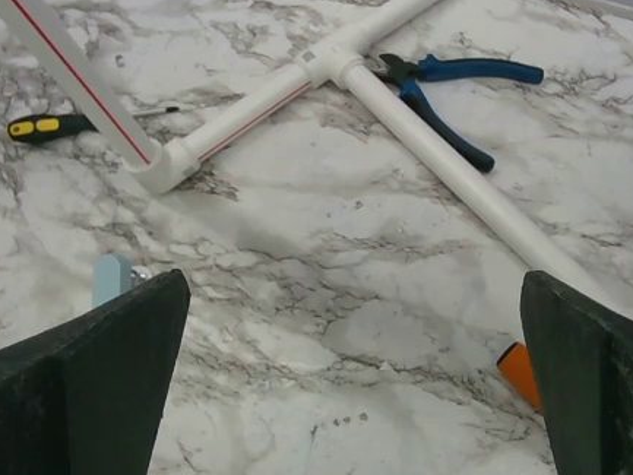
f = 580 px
Q: Would you say pixel (388,44) or pixel (379,474) is farther from the camera?
A: Comparing pixel (388,44) with pixel (379,474), the object at greater depth is pixel (388,44).
Q: What's the camera depth reading for pixel (410,386)?
A: The picture puts pixel (410,386) at a depth of 403 millimeters.
Q: how far away is pixel (228,418) from the camera in this shot
A: In this image, the depth of pixel (228,418) is roughly 419 millimeters.
Q: Quick one: depth of pixel (553,237)?
A: In this image, the depth of pixel (553,237) is roughly 428 millimeters.
Q: How far from the camera would you say pixel (462,443) is?
A: The distance from the camera to pixel (462,443) is 380 millimeters.
Q: If I'm looking through this camera, how far away is pixel (38,22)?
A: Relative to the camera, pixel (38,22) sits at a depth of 336 millimeters.
Q: How far do you reckon pixel (38,22) is from pixel (388,44)?
A: The Euclidean distance from pixel (38,22) to pixel (388,44) measures 311 millimeters.
